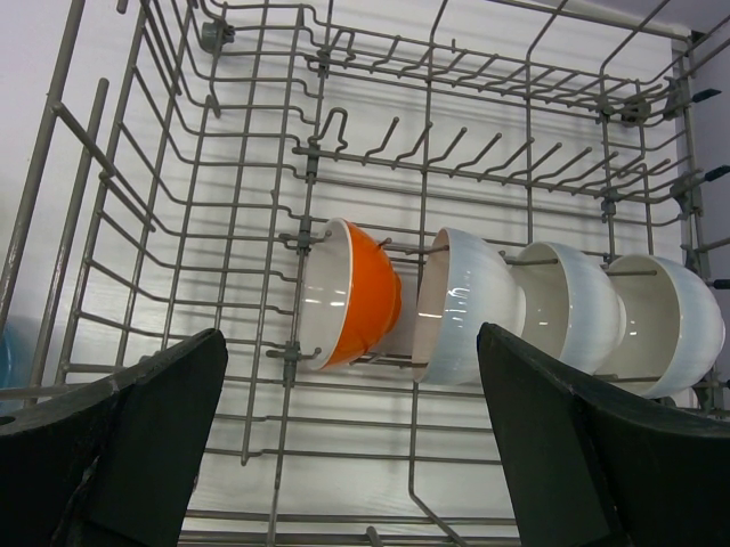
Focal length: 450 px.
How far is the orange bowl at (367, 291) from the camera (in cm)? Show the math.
Actual size: about 9.8 cm
Opposite edges: (343, 364), (359, 227)
Size in the image = sqrt((359 - 343)^2 + (364 - 227)^2) = 138 px
Depth = focal length * actual size / size in the image = 450 * 9.8 / 138 = 32.0 cm
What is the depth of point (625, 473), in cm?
6.5
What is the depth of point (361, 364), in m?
0.397
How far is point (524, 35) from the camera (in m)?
0.508
